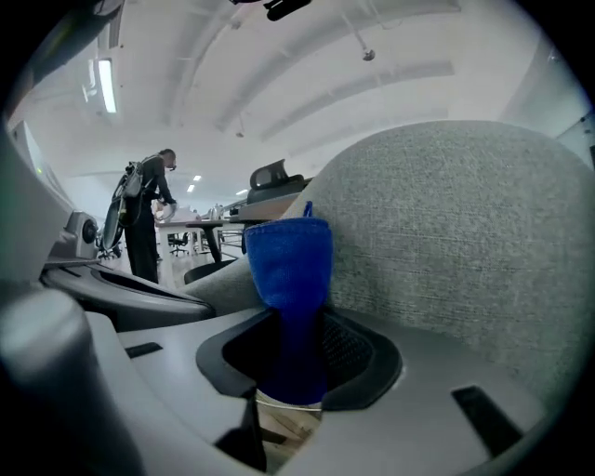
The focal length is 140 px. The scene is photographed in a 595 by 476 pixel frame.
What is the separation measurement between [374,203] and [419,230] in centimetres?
3.7

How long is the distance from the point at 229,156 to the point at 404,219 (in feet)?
18.585

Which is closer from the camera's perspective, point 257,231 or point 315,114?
point 257,231

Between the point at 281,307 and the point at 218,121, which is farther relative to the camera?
the point at 218,121

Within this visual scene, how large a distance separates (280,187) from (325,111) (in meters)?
3.695

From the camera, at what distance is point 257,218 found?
0.270 metres

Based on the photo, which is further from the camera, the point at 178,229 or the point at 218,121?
the point at 218,121

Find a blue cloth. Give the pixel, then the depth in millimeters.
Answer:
[289,279], 90 millimeters

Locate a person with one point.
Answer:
(145, 224)

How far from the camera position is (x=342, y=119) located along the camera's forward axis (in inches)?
125.82

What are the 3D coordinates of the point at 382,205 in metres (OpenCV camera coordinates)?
(0.060, -0.023, 0.092)

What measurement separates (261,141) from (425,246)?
5.168 meters

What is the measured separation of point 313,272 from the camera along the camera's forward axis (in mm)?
94

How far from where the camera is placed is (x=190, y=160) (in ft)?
12.376

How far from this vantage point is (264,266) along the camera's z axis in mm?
93

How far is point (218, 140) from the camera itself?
3450 millimetres

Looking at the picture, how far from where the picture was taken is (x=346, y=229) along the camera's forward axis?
0.332 ft

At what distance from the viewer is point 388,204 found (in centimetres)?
9.0

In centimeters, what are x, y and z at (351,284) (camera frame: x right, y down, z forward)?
(3.8, 3.4, 9.6)
